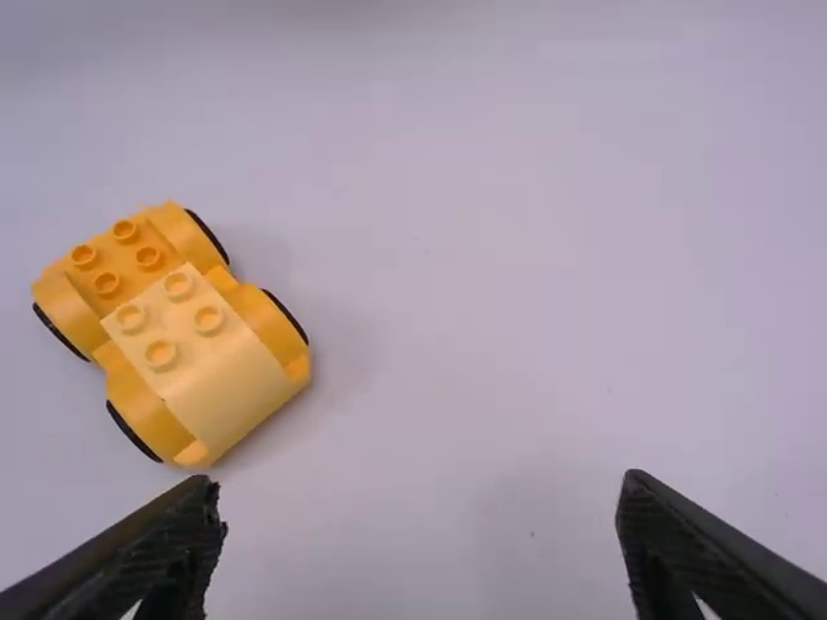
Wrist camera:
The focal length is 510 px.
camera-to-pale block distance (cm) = 14.9
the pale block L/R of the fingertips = left
